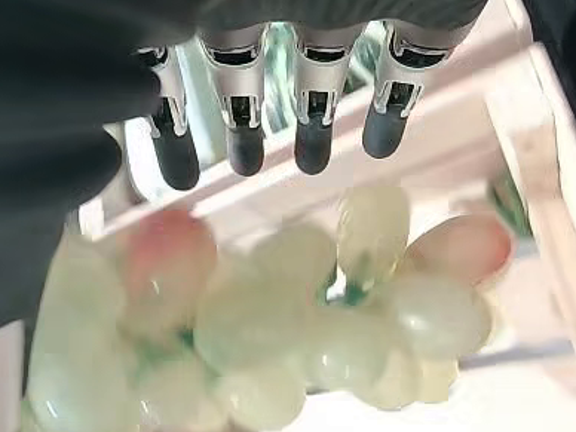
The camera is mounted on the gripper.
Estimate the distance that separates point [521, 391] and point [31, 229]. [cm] roughly 34.8 cm
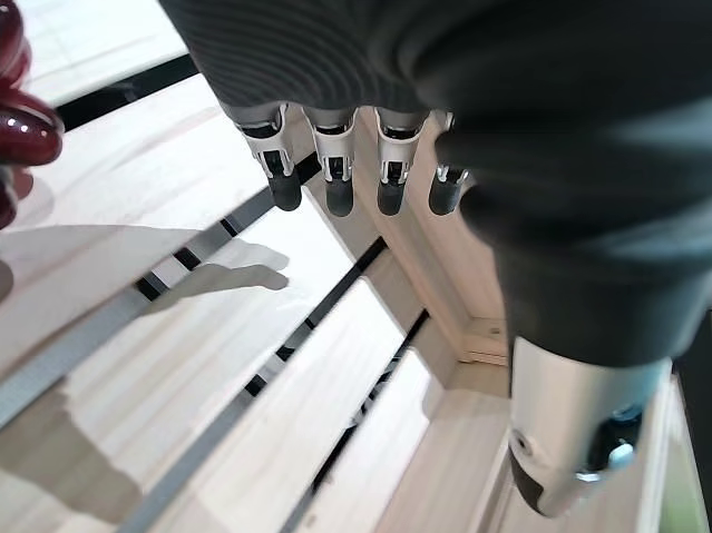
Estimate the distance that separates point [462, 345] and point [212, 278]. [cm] roughly 21.6 cm
